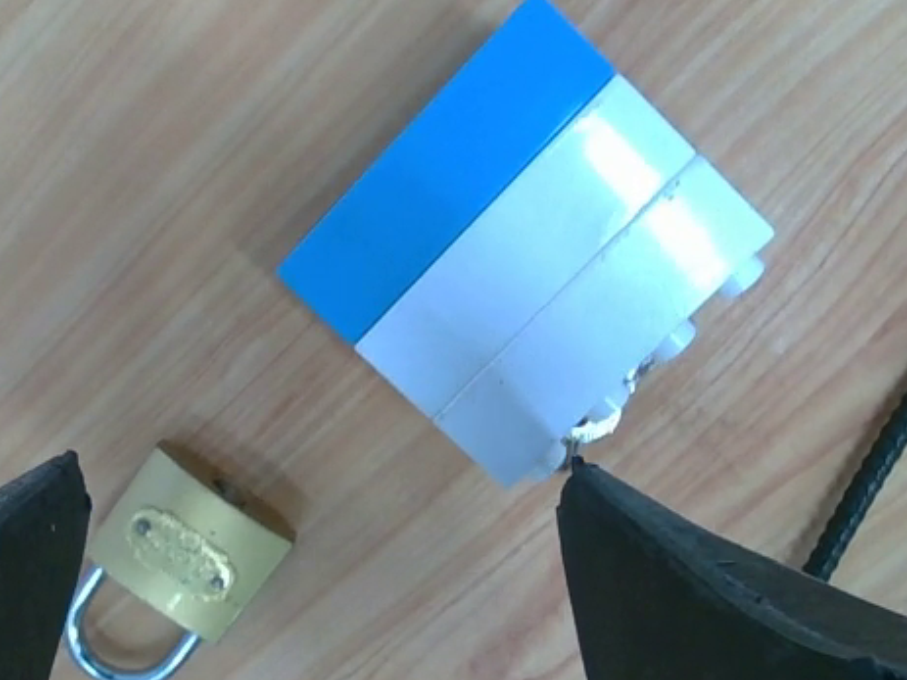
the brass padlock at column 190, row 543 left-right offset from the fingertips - left by 1.1 in
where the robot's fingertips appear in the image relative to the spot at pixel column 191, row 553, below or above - above
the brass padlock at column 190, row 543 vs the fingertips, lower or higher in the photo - lower
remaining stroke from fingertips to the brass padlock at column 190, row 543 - 0.2 in
